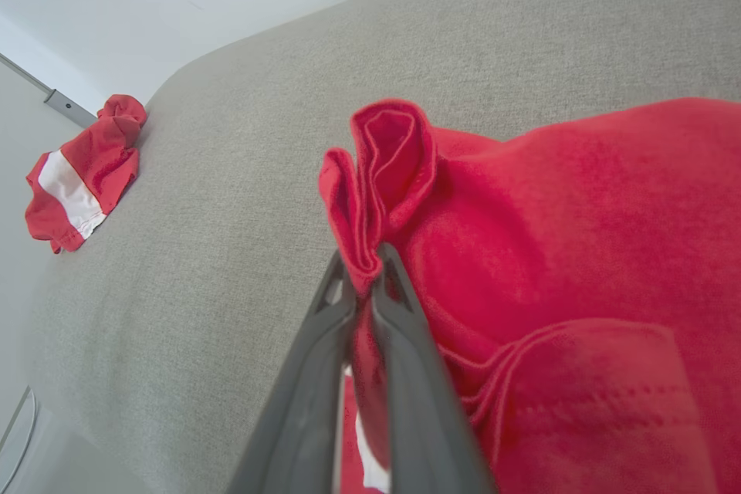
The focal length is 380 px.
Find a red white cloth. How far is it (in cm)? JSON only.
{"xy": [85, 170], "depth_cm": 42.8}
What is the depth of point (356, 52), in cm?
31.6
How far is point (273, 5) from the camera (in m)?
0.610
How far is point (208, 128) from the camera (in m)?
0.380
